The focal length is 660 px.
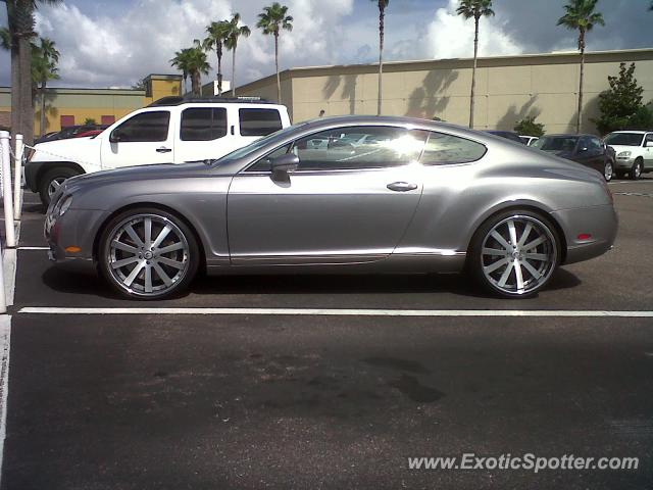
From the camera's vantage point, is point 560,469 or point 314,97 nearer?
point 560,469

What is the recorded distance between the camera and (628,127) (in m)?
41.9

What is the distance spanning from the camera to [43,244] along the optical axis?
26.3 ft

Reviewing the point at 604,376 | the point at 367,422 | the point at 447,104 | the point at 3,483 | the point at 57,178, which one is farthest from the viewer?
the point at 447,104

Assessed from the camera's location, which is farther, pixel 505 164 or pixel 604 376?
pixel 505 164

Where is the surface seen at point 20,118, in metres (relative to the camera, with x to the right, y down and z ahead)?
(-10.90, -4.50, 23.44)

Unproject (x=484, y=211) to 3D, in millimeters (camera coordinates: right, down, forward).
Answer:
(1330, -280, 5543)

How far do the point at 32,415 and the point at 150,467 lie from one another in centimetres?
87

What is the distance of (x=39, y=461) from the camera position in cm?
296

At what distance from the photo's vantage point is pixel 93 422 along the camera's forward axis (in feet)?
11.0

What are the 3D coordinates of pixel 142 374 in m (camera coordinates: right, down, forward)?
(-1.11, 0.78, 3.96)

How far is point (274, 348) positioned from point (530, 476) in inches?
78.2

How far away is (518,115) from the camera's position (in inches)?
1887

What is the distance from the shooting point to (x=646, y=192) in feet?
57.1

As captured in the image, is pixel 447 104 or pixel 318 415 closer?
pixel 318 415

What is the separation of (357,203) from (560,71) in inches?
1818

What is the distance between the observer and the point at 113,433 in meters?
3.23

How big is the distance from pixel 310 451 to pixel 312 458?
0.22ft

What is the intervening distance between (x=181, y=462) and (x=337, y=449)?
0.72 meters

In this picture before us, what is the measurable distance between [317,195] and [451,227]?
1165mm

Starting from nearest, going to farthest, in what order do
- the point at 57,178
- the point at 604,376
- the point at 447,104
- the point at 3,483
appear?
the point at 3,483 → the point at 604,376 → the point at 57,178 → the point at 447,104

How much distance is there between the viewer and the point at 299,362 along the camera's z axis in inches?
164

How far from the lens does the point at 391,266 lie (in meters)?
5.58
